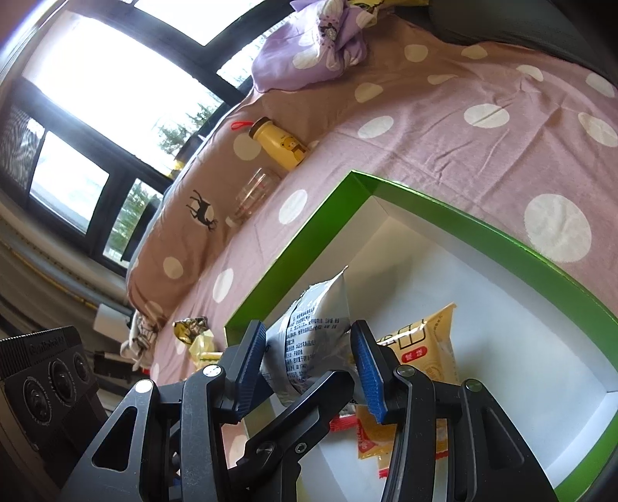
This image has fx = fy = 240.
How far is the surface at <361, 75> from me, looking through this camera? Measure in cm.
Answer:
41.3
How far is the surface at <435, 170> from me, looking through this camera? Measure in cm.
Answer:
22.1
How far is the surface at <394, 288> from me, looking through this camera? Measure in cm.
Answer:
19.7
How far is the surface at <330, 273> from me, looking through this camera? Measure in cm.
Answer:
24.3
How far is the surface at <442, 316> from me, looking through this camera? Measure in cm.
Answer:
12.2
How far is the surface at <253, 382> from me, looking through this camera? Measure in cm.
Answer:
8.7
